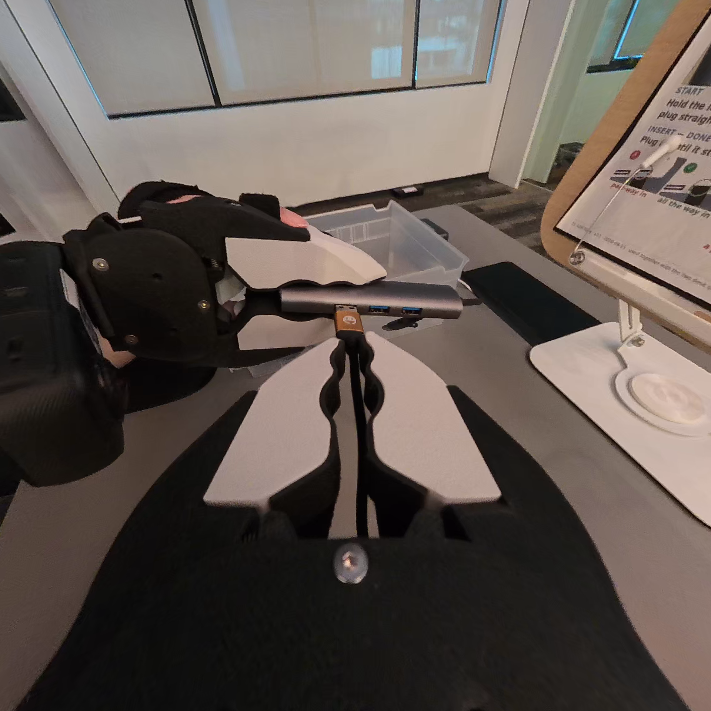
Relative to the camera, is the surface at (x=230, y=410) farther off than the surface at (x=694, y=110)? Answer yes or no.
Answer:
no
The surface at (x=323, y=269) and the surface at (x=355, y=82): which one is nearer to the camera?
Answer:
surface at (x=323, y=269)
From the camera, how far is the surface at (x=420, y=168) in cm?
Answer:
284
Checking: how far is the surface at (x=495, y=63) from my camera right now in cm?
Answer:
249
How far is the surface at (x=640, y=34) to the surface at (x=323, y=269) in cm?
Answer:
479
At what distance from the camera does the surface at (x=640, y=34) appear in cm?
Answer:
280
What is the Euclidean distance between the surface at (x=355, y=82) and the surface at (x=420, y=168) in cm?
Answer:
89
